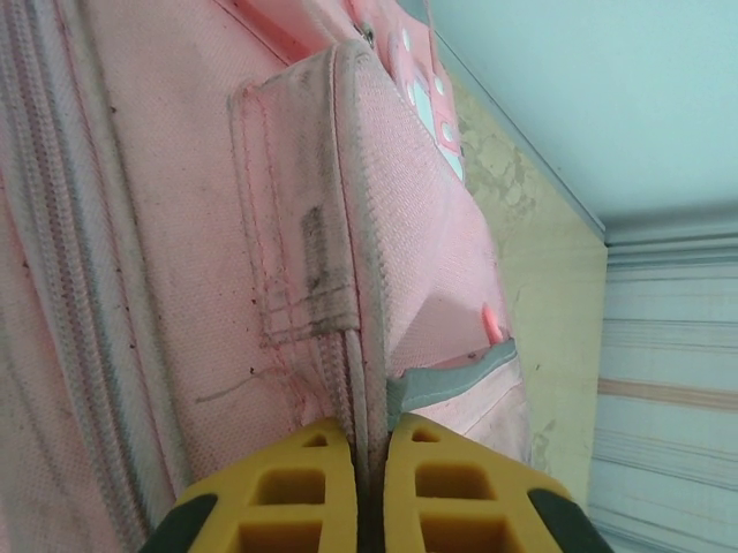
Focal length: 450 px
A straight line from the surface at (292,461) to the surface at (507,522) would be 34 mm long.
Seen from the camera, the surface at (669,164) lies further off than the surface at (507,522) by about 585 mm.
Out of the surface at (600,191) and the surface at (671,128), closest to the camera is the surface at (671,128).
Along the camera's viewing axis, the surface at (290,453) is 76 mm out.
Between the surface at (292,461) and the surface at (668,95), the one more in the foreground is the surface at (292,461).
